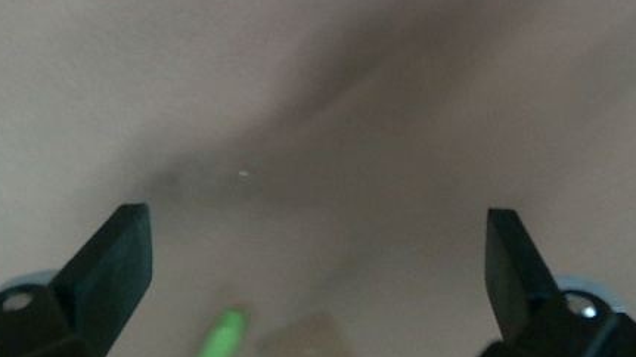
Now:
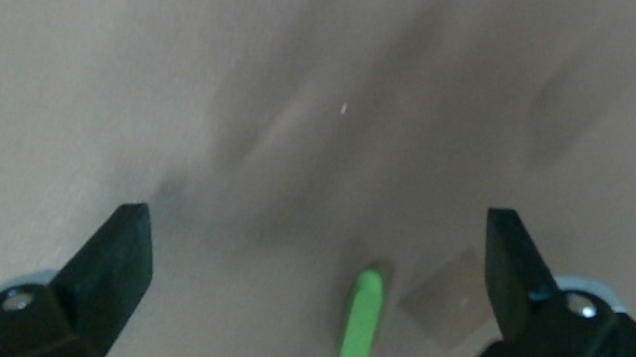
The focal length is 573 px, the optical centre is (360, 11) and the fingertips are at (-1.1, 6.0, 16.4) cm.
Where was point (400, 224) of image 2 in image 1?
[269, 279]
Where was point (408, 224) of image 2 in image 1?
[275, 280]
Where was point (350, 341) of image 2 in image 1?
out of view
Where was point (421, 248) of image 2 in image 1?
[284, 296]
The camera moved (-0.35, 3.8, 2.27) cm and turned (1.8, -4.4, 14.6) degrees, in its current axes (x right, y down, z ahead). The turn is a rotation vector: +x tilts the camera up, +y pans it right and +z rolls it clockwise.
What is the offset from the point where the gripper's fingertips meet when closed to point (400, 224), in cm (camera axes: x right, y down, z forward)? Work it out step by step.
Same point in image 1: (269, 279)
Lens distortion: small
Corrected for the turn = (269, 279) rotated by (-1.8, 4.4, -14.6) degrees = (385, 309)
Parallax in y = 309 - 224 = 85 px
Pixels from centre = 309 - 11 = 298 px
Depth = (focal length * move down - pixels from centre * move ahead) / parallax = (573 * 3.8 - 298 * 2.27) / 85 = (2177.4 - 676.46) / 85 = 1500.94 / 85 = 17.7 cm
Right of the camera = (x - centre x) * depth / focal length = (400 - 360) * 17.7 / 573 = 1.2 cm
Down from the camera = (y - centre y) * depth / focal length = (224 - 11) * 17.7 / 573 = 6.6 cm
From the fingertips = (right, down, depth) - fingertips = (1.2, 6.6, 17.7) - (-1.1, 6.0, 16.4) = (2.3, 0.6, 1.3) cm
Between the fingers? maybe
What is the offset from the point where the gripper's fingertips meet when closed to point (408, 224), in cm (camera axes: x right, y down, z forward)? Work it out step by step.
Same point in image 1: (275, 280)
Lens distortion: small
Corrected for the turn = (275, 280) rotated by (-1.8, 4.4, -14.6) degrees = (392, 308)
Parallax in y = 308 - 224 = 84 px
Pixels from centre = 308 - 11 = 297 px
Depth = (focal length * move down - pixels from centre * move ahead) / parallax = (573 * 3.8 - 297 * 2.27) / 84 = (2177.4 - 674.19) / 84 = 1503.21 / 84 = 17.9 cm
Right of the camera = (x - centre x) * depth / focal length = (408 - 360) * 17.9 / 573 = 1.5 cm
Down from the camera = (y - centre y) * depth / focal length = (224 - 11) * 17.9 / 573 = 6.7 cm
From the fingertips = (right, down, depth) - fingertips = (1.5, 6.7, 17.9) - (-1.1, 6.0, 16.4) = (2.6, 0.7, 1.5) cm
Between the fingers? maybe
